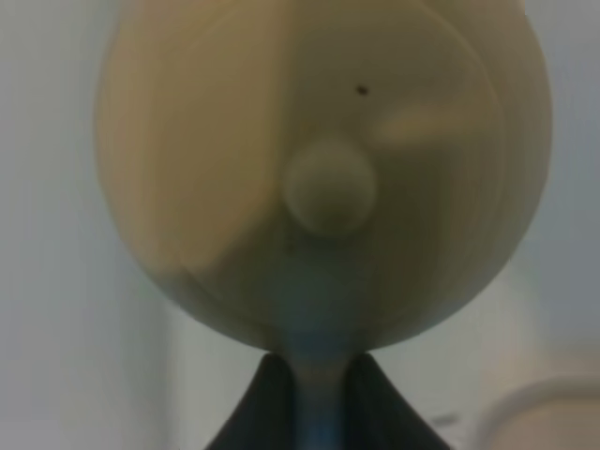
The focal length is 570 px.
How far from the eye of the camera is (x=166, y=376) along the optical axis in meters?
0.33

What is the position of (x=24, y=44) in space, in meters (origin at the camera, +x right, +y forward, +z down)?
(-0.148, 0.302, -0.097)

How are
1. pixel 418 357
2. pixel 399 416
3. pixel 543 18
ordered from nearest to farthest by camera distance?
1. pixel 399 416
2. pixel 543 18
3. pixel 418 357

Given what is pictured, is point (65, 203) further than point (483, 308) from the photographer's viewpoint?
Yes

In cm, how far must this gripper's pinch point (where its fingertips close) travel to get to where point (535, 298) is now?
14.1

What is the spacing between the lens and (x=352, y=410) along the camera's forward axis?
0.10 metres

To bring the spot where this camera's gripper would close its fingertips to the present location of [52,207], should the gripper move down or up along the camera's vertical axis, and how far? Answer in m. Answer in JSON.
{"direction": "up", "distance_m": 0.042}

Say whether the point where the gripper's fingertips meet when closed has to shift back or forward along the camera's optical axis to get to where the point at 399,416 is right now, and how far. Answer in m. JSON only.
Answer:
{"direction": "back", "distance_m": 0.032}

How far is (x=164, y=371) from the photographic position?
1.094 ft

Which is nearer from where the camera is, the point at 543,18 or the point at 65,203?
the point at 543,18

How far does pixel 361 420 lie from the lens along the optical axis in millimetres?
95

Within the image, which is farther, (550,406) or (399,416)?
(550,406)

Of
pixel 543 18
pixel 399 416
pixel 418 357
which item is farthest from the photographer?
pixel 418 357

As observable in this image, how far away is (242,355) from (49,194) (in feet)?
0.45

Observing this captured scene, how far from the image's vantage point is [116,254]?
33.2cm

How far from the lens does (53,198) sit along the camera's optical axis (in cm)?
31.7

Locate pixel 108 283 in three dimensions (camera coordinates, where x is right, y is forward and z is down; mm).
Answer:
(-115, 335, 32)

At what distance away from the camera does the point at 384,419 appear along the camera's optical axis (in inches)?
3.59

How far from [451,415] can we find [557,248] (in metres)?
0.10

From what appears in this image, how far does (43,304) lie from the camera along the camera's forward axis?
12.96 inches

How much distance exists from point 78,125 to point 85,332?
0.391 feet

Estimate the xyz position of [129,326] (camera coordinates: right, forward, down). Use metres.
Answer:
(-0.102, 0.335, 0.057)

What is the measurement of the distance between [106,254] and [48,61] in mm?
110

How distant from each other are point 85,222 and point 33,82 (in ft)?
0.26

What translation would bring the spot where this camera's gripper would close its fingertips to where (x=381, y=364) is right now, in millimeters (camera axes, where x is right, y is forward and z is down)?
(35, 164, 38)

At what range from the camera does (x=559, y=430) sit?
241 millimetres

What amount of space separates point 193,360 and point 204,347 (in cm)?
1.3
